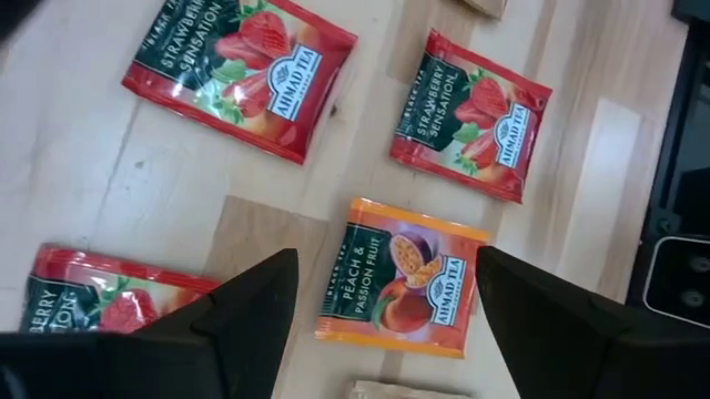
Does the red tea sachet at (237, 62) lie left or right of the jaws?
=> left
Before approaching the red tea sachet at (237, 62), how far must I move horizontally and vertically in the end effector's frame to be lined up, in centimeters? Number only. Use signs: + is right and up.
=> [-6.0, 5.9]
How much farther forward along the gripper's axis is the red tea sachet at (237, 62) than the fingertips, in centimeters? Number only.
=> 6.2
